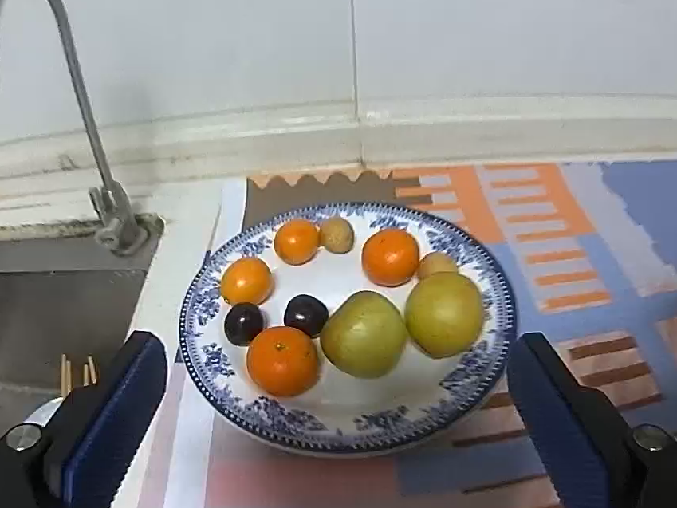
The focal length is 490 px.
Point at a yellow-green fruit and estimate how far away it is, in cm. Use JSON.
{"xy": [446, 306], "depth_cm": 26.2}
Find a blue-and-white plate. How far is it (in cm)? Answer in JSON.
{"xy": [348, 415], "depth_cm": 24.8}
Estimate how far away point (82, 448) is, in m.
0.069
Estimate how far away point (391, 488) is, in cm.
21.7
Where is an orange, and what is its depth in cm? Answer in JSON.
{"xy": [282, 360], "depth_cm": 25.3}
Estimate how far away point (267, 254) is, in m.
0.361
